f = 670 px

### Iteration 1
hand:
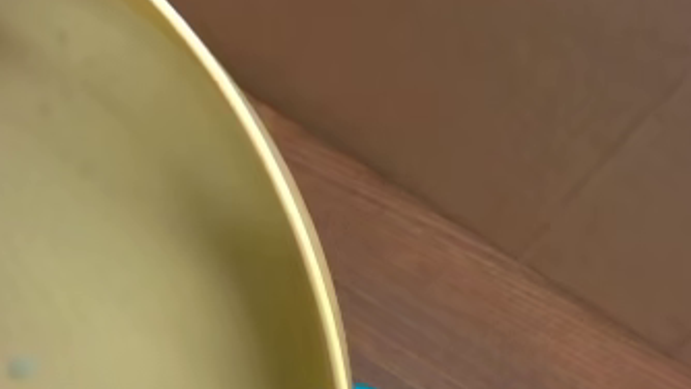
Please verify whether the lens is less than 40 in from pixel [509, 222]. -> Yes
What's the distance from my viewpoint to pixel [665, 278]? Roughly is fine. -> 20 in

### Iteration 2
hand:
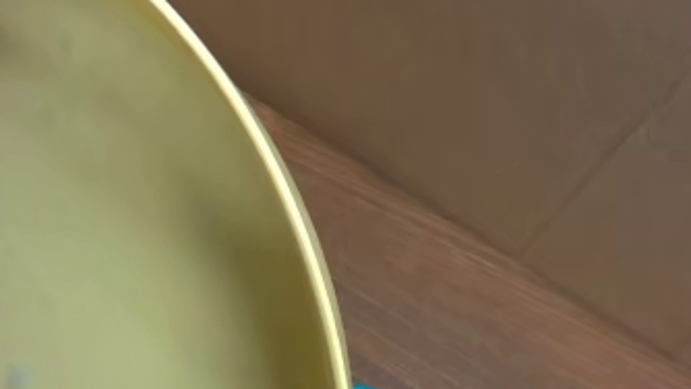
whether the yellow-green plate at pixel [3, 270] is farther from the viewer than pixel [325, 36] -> No
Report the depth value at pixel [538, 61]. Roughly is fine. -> 18 in
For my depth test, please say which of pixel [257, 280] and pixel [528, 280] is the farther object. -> Pixel [528, 280]
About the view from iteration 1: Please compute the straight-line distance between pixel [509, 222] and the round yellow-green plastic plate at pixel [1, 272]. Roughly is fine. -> 18 in

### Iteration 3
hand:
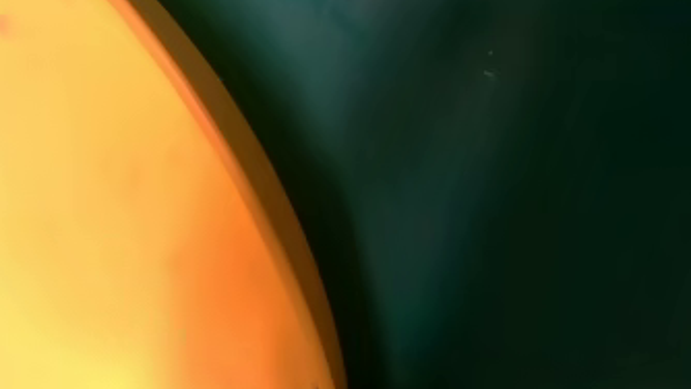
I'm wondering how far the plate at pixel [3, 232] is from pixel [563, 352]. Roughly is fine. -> 4 in
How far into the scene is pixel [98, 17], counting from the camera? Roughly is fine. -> 4 in

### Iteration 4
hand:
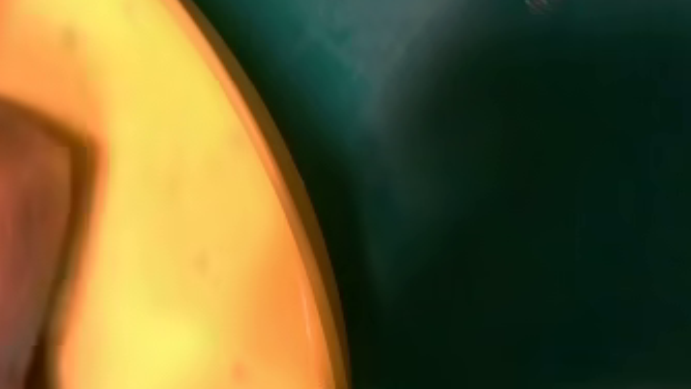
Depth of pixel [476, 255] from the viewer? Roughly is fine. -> 4 in
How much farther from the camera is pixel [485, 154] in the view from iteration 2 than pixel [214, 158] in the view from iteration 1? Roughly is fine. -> 16 in
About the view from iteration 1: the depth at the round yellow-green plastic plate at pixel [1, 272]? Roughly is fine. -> 5 in
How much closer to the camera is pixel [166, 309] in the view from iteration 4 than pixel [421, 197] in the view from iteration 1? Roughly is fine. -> 17 in
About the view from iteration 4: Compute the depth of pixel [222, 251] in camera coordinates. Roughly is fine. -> 4 in
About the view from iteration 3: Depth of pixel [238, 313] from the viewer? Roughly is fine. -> 4 in
